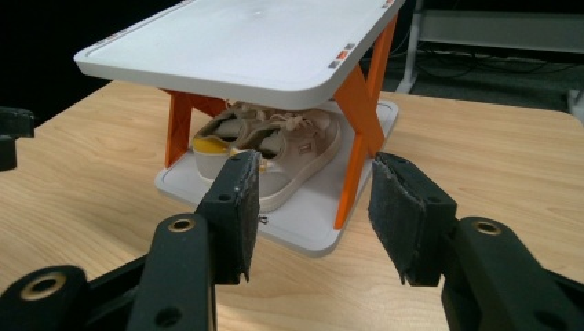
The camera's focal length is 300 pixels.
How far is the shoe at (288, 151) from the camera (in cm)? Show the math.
True size ≈ 7.4 cm
Opposite edges: (266, 121), (308, 177)
Size in the image = √((308 - 266)² + (177 - 121)²) = 70 px
Distance from the camera = focal length × true size / size in the image = 300 × 7.4 / 70 = 31.7 cm
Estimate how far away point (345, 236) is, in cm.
28.9
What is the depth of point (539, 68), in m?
1.593
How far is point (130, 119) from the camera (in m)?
0.500
